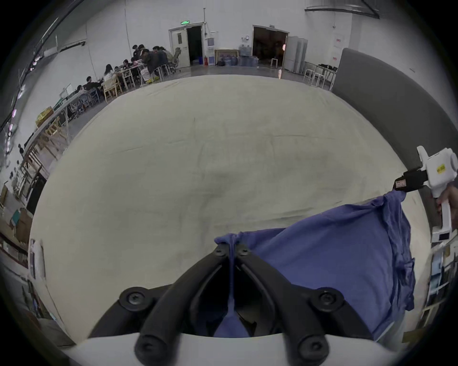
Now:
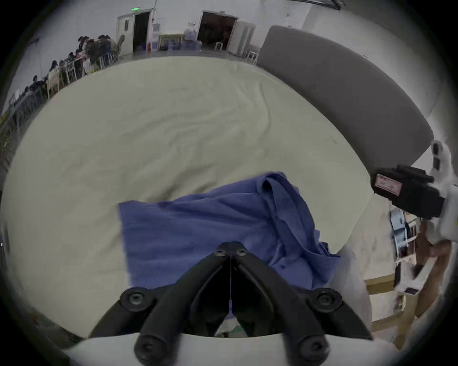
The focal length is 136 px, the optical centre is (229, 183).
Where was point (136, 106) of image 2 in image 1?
[260, 160]
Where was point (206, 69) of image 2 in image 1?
[302, 103]
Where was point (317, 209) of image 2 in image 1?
out of view
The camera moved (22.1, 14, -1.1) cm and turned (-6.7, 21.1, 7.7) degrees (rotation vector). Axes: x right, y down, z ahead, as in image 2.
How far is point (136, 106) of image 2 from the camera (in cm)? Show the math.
In image 1: (260, 160)
Lens distortion: too large to triangulate
Depth by eye ≈ 29.1 cm
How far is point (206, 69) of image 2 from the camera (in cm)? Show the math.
In image 1: (302, 103)
Lens distortion: too large to triangulate
Depth by eye ≈ 56.9 cm
